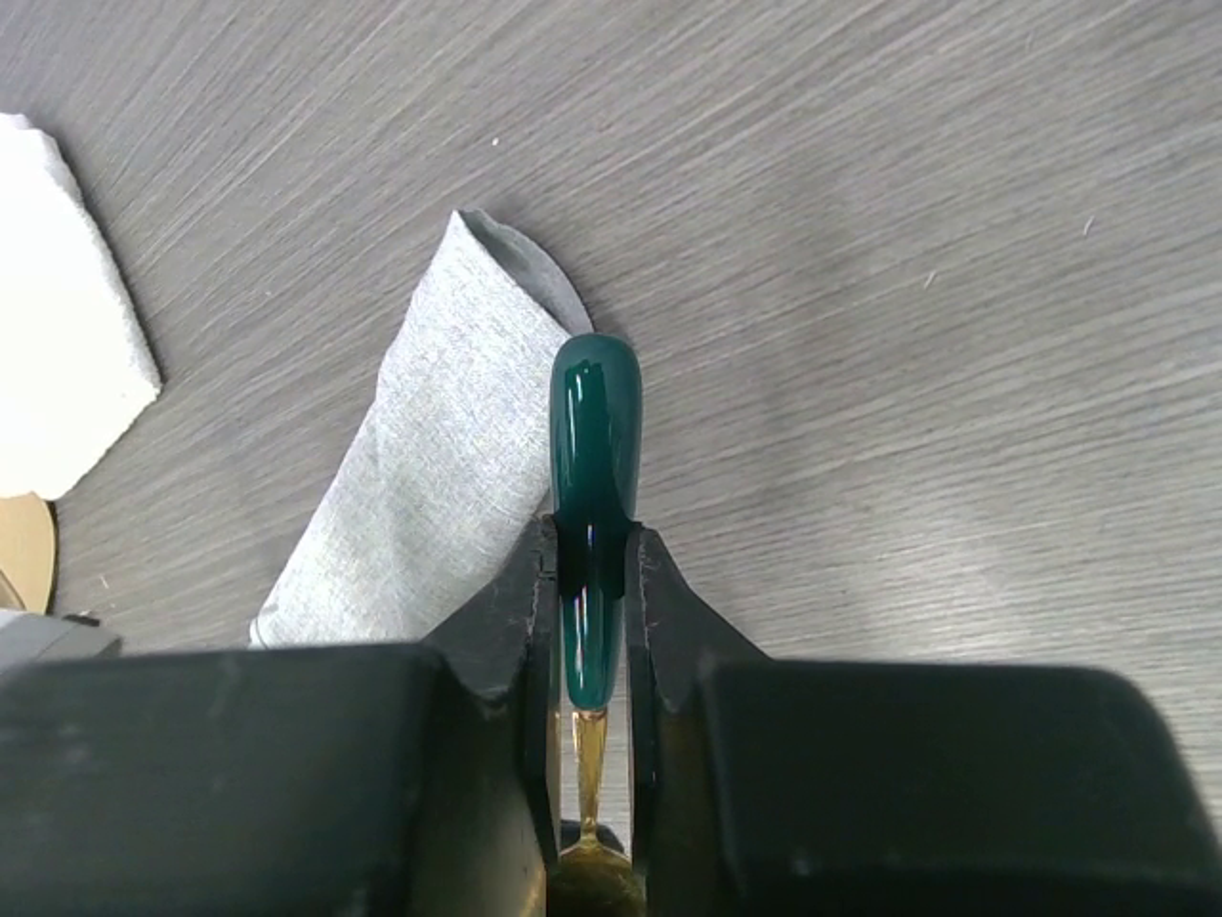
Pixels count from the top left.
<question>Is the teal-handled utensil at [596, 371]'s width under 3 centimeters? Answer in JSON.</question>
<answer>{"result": true}</answer>
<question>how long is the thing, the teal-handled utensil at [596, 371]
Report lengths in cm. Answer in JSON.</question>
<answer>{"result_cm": 7.0}</answer>
